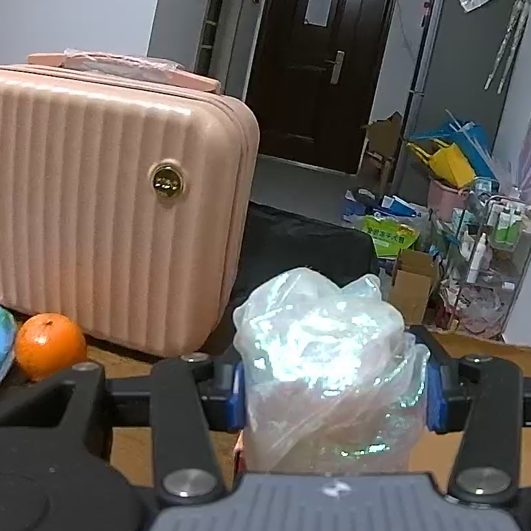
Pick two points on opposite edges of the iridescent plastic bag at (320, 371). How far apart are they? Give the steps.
Real size ≈ 4.3 cm
Endpoints: (244, 371), (425, 371)
Size in pixels = 425 - 244 = 181 px
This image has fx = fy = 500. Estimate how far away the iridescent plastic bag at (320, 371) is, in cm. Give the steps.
Depth = focal length · real size / size in pixels = 500 · 4.3 / 181 = 11.9 cm
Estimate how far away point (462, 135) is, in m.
2.50
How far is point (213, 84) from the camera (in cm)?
44.0
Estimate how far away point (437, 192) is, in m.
2.71
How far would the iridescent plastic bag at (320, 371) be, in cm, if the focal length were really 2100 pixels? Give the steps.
Depth = focal length · real size / size in pixels = 2100 · 4.3 / 181 = 49.9 cm
